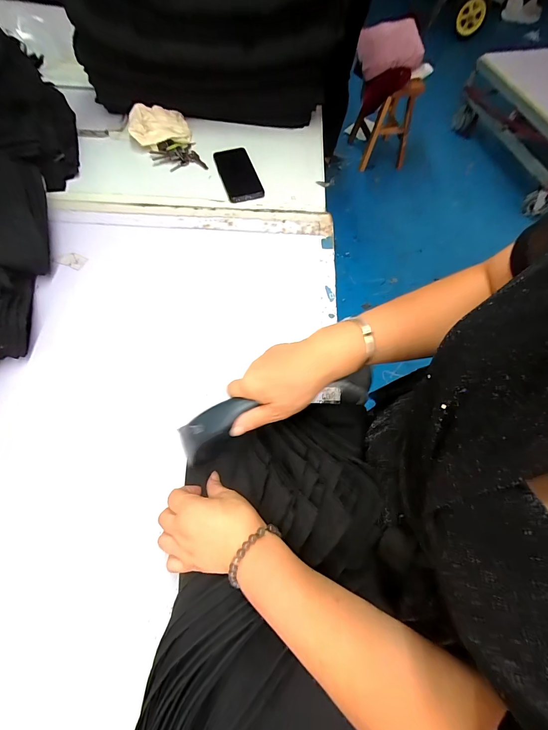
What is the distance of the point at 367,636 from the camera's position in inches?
9.39

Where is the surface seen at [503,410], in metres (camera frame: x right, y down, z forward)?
(0.121, 0.024, 0.160)

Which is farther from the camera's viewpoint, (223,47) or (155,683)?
(223,47)

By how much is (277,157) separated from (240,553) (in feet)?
3.021

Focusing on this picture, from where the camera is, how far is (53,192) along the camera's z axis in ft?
2.122

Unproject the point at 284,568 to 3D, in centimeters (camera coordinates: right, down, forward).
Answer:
(0.9, 18.7, 27.9)

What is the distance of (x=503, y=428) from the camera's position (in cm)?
15.8

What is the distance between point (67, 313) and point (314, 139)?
2.486 ft

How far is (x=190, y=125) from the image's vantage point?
74.1 cm

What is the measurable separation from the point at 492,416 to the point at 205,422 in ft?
0.921

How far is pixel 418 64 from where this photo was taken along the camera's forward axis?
1883 mm

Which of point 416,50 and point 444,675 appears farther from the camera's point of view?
point 416,50

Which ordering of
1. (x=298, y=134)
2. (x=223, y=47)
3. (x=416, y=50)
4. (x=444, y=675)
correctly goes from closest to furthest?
(x=444, y=675), (x=223, y=47), (x=298, y=134), (x=416, y=50)

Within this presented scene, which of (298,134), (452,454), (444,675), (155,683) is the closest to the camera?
(452,454)

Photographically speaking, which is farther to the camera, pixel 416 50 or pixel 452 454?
pixel 416 50

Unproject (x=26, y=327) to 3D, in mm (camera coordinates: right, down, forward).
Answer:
(-379, -58, 466)

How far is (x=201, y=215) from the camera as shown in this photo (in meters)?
0.621

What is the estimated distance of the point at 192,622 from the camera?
30.7 cm

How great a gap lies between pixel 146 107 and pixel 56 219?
1.152 feet

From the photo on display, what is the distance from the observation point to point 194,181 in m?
0.681

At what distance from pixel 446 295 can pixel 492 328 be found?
0.482ft

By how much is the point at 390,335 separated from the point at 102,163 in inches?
30.18

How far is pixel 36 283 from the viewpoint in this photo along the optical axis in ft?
1.744
